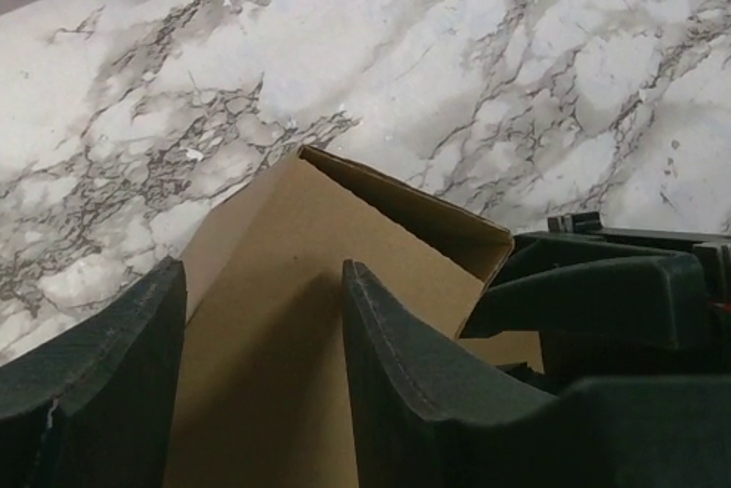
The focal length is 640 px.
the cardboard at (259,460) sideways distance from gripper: 1 mm to the left
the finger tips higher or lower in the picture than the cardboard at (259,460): higher
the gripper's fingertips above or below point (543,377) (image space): above
